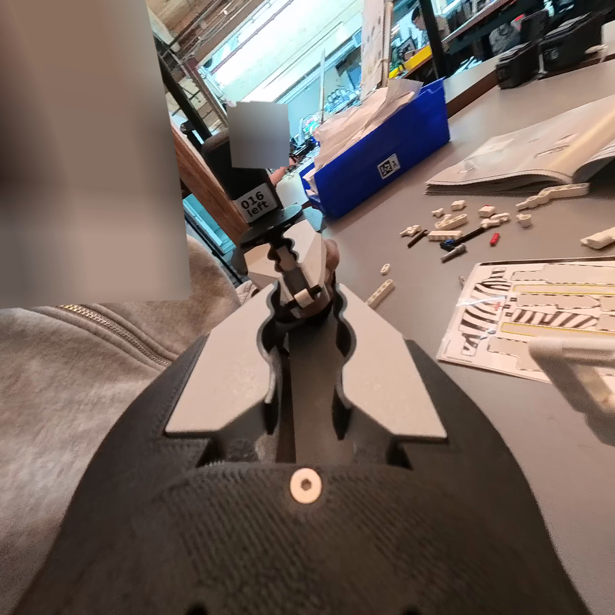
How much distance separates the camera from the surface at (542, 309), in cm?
Estimated at 16.9 cm.
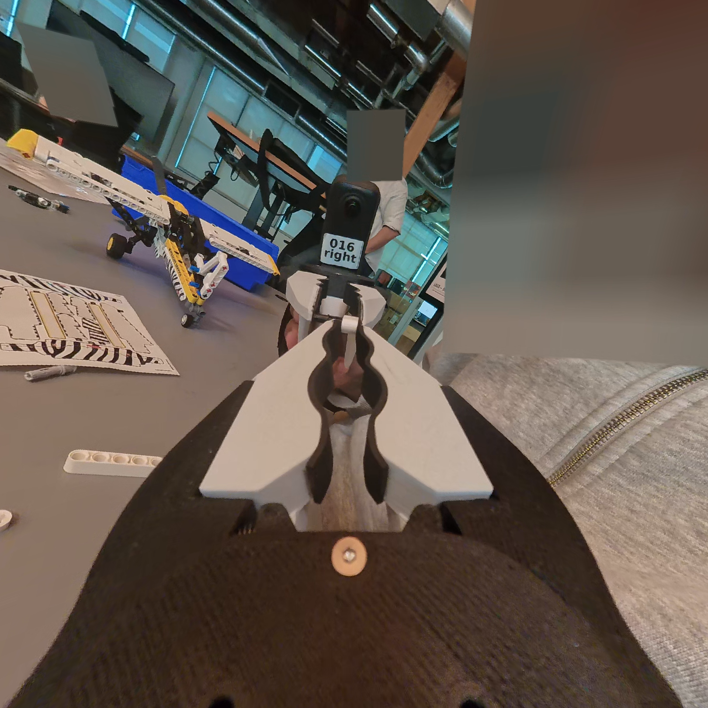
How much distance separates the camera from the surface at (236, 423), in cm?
Estimated at 8.0 cm.
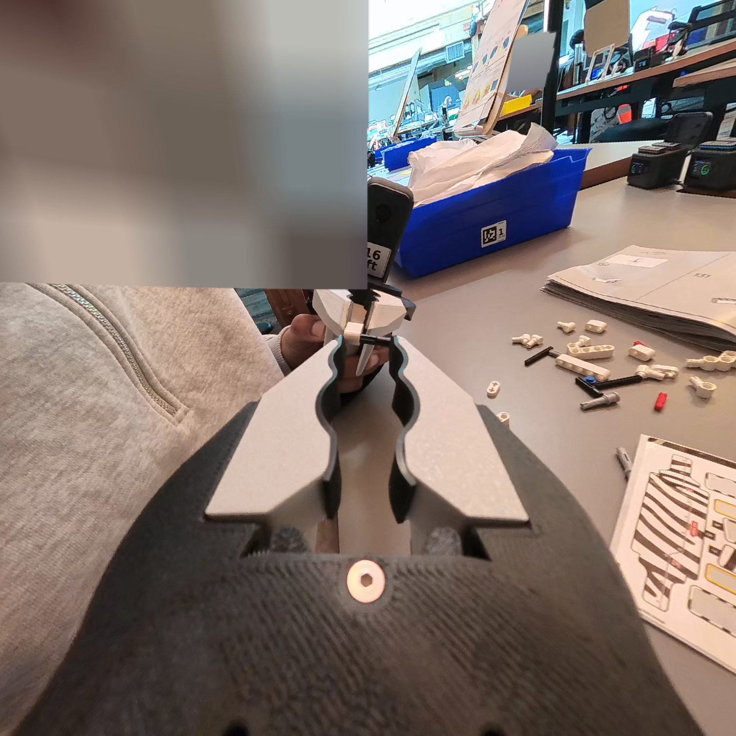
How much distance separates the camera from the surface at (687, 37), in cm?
Estimated at 170.2 cm.
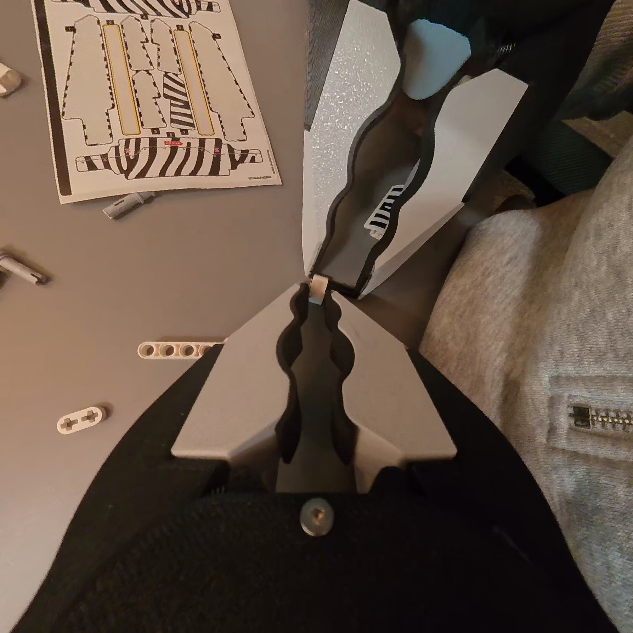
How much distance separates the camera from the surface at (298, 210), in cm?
Estimated at 16.4 cm.
